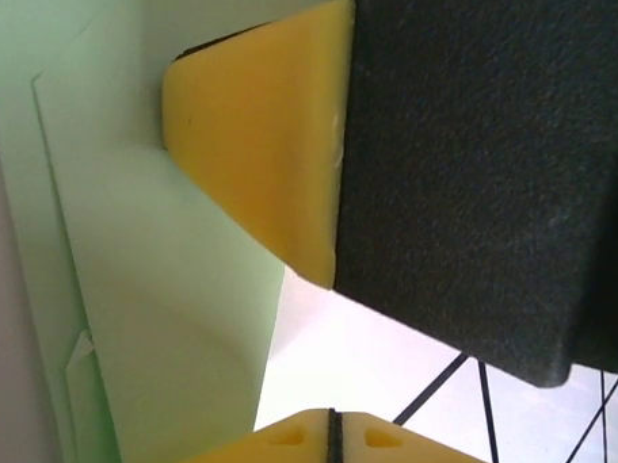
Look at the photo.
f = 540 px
Distance of the paper @ <153, 266> from the lens? Measure in meters. Number only.
Answer:
0.092
i need the depth for the spot at <227, 195>
Measure in meters. Number only.
Answer:
0.077
Would the spot at <258, 367> be farther from the viewpoint than the spot at <285, 152>? Return a boolean.
Answer:
true
At what distance from the camera does the spot at <293, 427> appear? Measure in meters. Number only.
Answer:
0.083
I want to know how far the spot at <374, 191> is from the camera. Measure in meters. Number only.
Answer:
0.062
Quick one: depth of the spot at <229, 207>? Measure in meters. Number only.
Answer:
0.078
distance camera the spot at <442, 287>
Measure in meters. Number only.
Answer:
0.063
